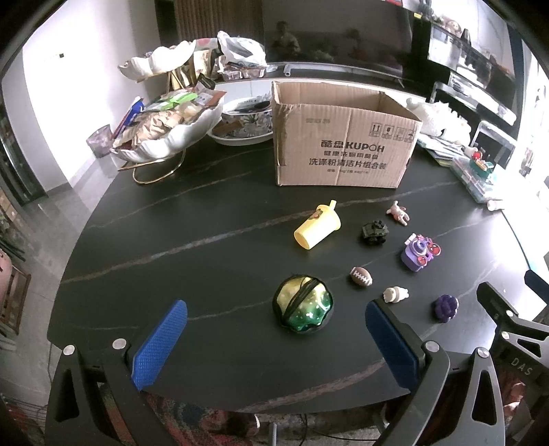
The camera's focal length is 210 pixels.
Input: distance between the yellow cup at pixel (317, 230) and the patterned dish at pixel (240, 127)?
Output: 32.3 cm
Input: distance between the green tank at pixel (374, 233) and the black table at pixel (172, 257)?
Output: 29.2 cm
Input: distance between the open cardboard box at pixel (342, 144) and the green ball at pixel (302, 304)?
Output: 23.5 cm
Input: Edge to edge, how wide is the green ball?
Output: 5.7 cm
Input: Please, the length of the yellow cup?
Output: 6.5 cm
